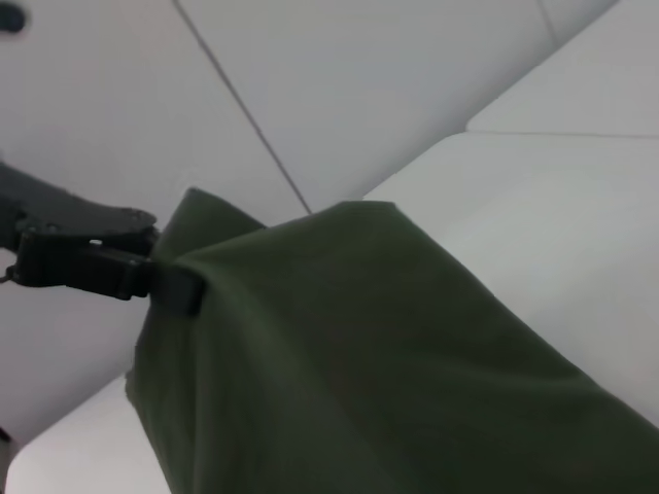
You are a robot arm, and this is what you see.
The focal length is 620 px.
The scene depth at point (339, 171) is 0.740 meters.
From point (632, 239) to point (42, 402) it is 0.605 meters.
The camera sees point (96, 198) at a depth of 0.658 meters.
